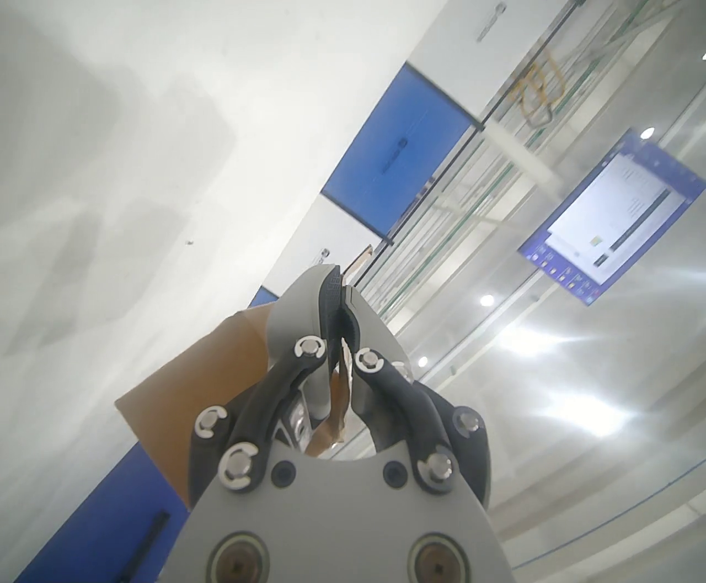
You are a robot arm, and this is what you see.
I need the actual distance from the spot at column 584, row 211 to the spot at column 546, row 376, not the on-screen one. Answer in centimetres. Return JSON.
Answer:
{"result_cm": 247.1}
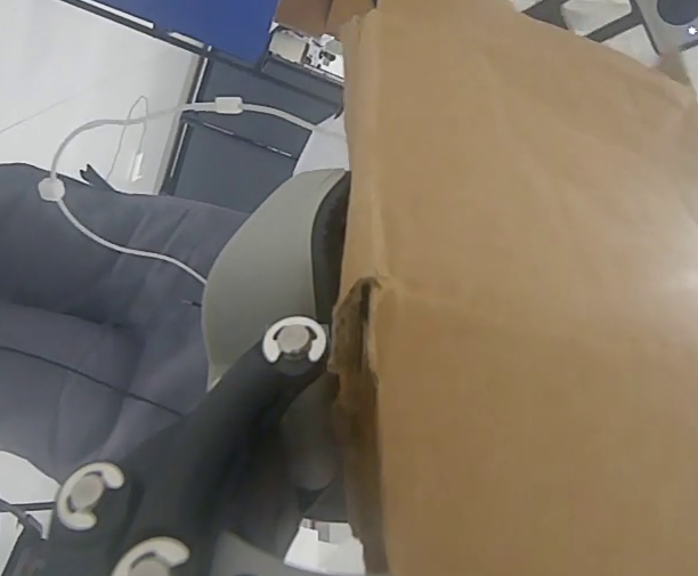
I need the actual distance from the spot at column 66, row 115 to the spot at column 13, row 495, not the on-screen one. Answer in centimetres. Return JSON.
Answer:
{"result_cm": 158.0}
